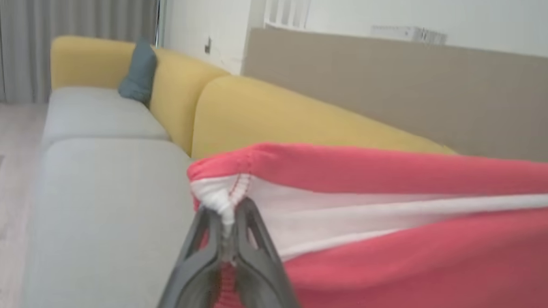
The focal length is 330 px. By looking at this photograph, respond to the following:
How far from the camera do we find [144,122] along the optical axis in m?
1.680

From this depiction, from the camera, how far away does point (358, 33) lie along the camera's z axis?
1.503 m

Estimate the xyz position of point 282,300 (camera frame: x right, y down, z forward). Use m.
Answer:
(0.002, 0.030, 0.068)

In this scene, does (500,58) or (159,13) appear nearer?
(500,58)

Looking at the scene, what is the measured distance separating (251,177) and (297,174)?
0.017m

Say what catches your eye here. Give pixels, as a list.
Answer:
- garment [437,286]

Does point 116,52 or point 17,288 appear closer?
point 17,288

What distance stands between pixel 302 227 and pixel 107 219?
790 mm

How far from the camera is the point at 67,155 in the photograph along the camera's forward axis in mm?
1100

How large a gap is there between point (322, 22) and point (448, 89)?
96.1 cm

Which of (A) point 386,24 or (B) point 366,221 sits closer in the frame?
(B) point 366,221

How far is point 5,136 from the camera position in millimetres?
2011

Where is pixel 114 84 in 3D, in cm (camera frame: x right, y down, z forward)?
(-118.8, -52.6, 238.1)

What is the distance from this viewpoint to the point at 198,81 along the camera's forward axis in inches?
61.52

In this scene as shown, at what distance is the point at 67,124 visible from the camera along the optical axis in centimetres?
142.4

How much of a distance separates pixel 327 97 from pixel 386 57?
0.259 m

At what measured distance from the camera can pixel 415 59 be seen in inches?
37.93

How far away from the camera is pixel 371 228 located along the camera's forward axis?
0.411ft
